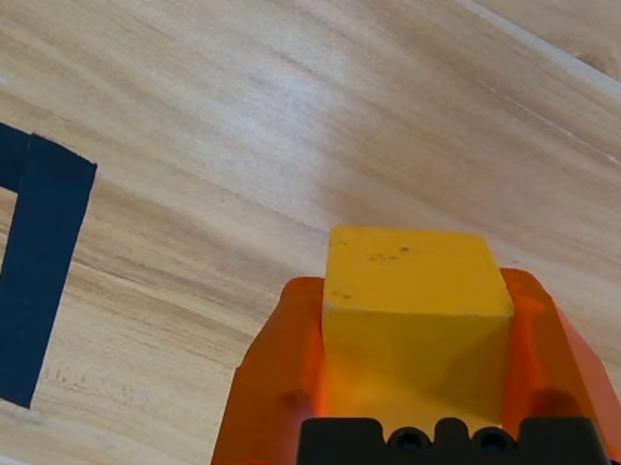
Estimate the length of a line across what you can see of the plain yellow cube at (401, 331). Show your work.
True span: about 3.9 cm
Opposite edges: (324, 329), (509, 336)
Span in pixels = sqrt((509 - 324)^2 + (336 - 329)^2) = 185 px
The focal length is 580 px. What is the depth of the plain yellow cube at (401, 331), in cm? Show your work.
Distance from the camera = focal length * true span / span in pixels = 580 * 3.9 / 185 = 12.2 cm
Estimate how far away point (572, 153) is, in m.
0.17
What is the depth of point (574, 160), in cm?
17.1
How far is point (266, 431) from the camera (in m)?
0.10
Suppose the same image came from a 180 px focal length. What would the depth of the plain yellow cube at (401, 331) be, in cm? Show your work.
Distance from the camera = focal length * true span / span in pixels = 180 * 3.9 / 185 = 3.8 cm
